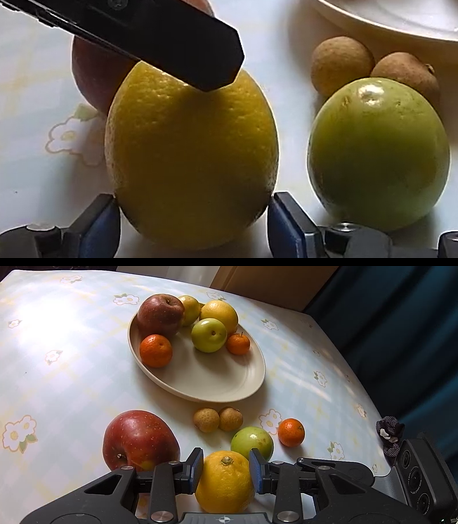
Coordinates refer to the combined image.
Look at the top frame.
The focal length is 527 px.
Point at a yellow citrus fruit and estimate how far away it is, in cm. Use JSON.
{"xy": [194, 158], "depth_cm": 12.5}
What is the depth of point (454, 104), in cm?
19.1
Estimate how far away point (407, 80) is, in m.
0.18
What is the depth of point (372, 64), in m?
0.20
